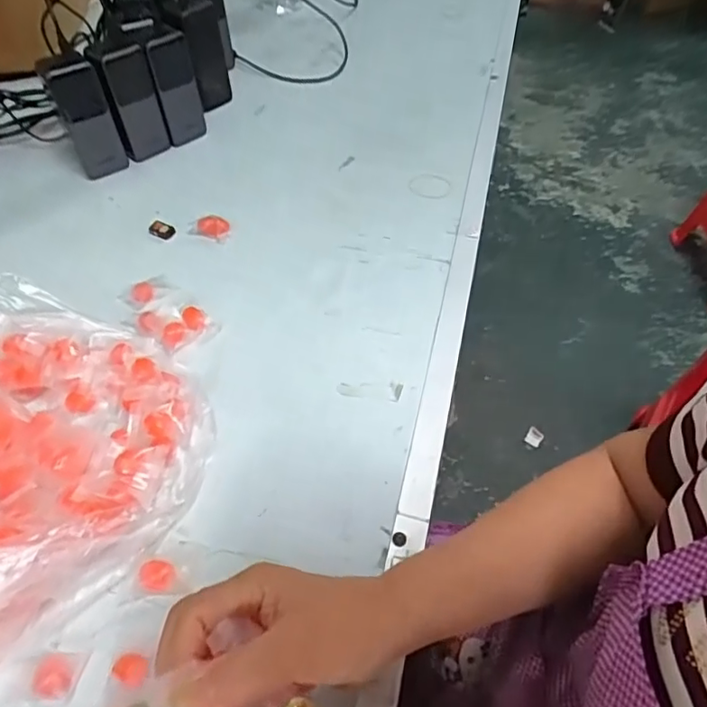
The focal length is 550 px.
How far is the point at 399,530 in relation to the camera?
0.40 metres

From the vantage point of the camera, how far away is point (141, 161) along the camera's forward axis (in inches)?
28.07

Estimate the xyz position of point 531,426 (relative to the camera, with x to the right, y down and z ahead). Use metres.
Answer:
(0.397, 0.164, 1.222)

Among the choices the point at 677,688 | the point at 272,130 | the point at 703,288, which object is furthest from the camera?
the point at 703,288

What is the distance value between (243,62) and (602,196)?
4.903ft

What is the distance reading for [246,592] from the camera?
0.28 meters

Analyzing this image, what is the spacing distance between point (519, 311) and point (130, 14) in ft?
3.74

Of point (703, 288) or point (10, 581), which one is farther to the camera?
point (703, 288)

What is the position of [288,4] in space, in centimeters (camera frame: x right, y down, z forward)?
(-12.1, -64.4, 101.0)

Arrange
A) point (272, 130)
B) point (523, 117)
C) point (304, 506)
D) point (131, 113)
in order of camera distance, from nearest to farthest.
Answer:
point (304, 506), point (131, 113), point (272, 130), point (523, 117)

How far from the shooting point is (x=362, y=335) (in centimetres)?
51.9

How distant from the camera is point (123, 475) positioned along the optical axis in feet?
1.29

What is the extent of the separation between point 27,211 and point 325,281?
39.1cm

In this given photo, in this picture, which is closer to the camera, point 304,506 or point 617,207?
point 304,506

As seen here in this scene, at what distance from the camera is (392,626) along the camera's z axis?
28.6 cm

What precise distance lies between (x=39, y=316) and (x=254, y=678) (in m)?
0.37

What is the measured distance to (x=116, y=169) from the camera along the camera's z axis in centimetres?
70.3

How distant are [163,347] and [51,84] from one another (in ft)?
1.12

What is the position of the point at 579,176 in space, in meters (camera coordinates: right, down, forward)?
(0.838, -0.657, 2.032)

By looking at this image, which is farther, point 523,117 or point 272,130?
point 523,117

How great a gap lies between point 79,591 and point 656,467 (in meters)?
0.37

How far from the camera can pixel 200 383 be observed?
48.2cm

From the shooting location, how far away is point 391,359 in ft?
1.63
